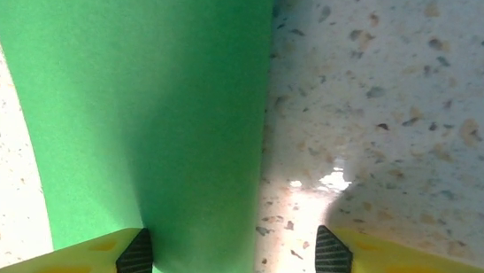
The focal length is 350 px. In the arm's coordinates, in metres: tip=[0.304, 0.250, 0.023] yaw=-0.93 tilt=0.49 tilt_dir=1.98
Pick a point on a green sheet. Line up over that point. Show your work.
Green sheet: at (130, 5)
Going straight down, the gripper lands at: (251, 221)
Gap right in the image ≈ -0.033 m
Gap up in the image ≈ 0.062 m
Image right, in the arm's axes = (cos(yaw), sin(yaw)) = (cos(-0.93), sin(-0.93)) = (0.598, -0.802)
Image up, in the arm's axes = (-sin(yaw), cos(yaw)) = (0.802, 0.598)
Move = gap right × image right + gap up × image up = -0.033 × (0.598, -0.802) + 0.062 × (0.802, 0.598) = (0.030, 0.064) m
Goal = tip + move = (0.304, 0.250) + (0.030, 0.064) = (0.334, 0.314) m
Length of the move = √(0.030² + 0.064²) = 0.071 m
Lined up before moving (within 0.02 m)? 0.071 ≥ 0.02, so no
